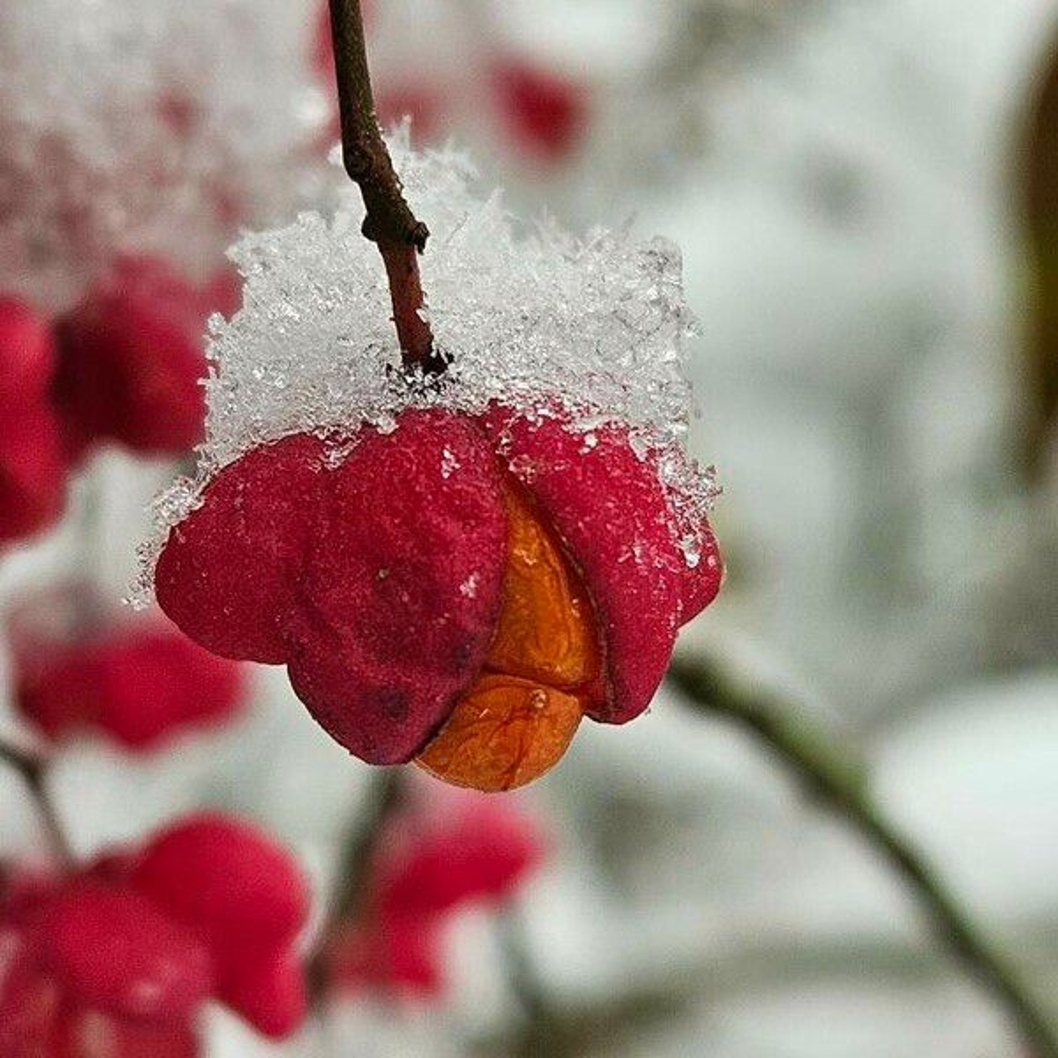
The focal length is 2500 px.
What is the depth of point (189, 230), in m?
0.094
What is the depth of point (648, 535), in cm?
6.4
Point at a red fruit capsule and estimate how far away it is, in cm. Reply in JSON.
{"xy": [447, 584], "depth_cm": 6.2}
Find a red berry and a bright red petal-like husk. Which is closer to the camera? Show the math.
Red berry: at (115, 674), depth ≈ 10.9 cm
Bright red petal-like husk: at (401, 584), depth ≈ 6.2 cm
Compare the depths: 6.2 < 10.9
Answer: bright red petal-like husk
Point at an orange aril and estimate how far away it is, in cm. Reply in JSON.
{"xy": [522, 669], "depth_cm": 6.4}
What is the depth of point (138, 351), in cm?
8.4
